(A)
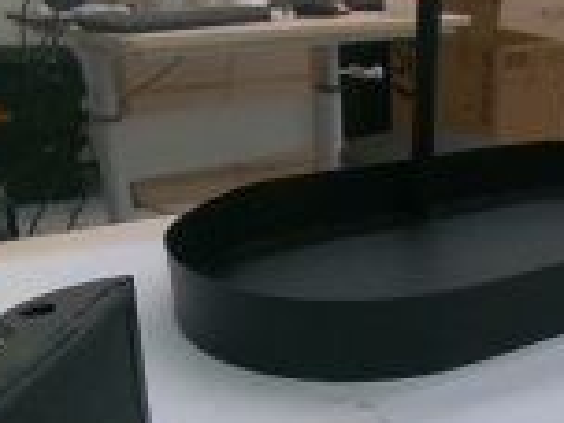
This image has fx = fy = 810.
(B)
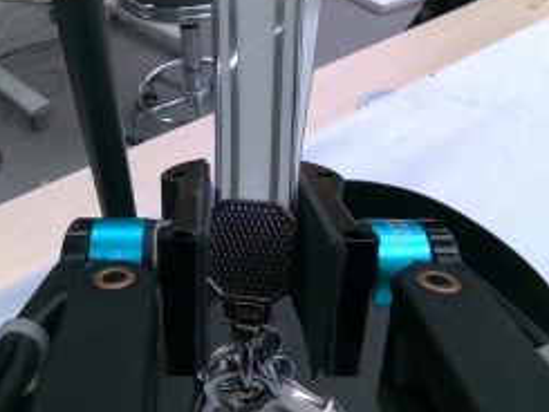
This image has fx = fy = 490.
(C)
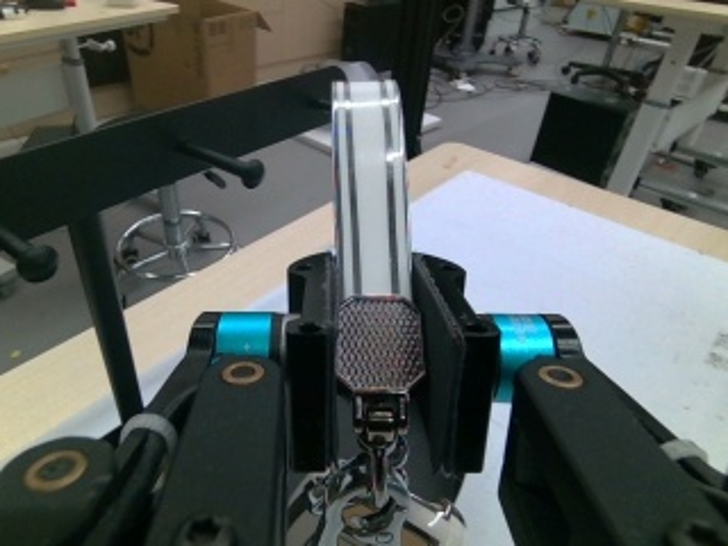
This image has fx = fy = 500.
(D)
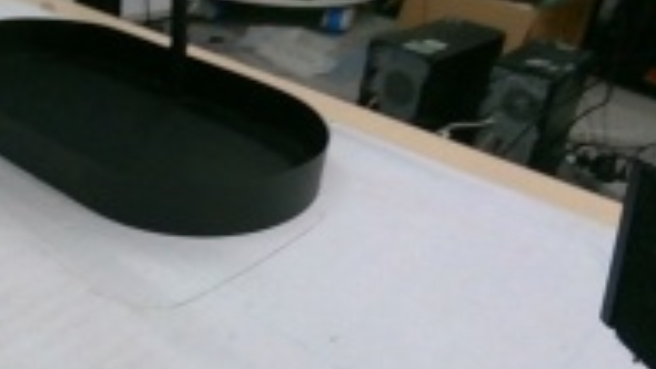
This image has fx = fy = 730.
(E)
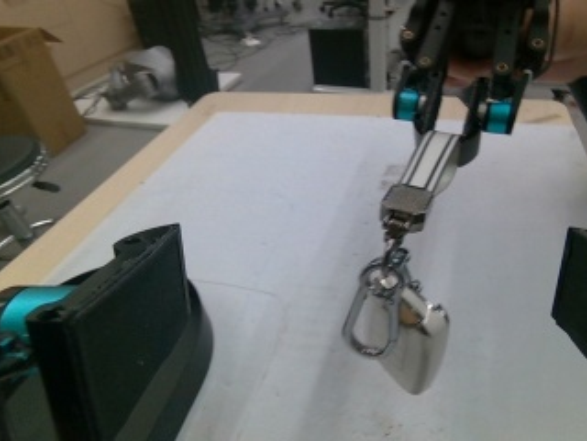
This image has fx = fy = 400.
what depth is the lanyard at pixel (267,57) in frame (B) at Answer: about 0.09 m
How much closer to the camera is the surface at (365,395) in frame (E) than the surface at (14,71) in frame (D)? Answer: 0.24 m
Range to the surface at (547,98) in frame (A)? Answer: about 2.30 m
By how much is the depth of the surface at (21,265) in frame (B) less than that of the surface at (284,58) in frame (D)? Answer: 2.50 m
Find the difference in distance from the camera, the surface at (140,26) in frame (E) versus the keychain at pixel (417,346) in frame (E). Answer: about 2.68 m
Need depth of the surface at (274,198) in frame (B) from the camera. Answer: about 0.10 m
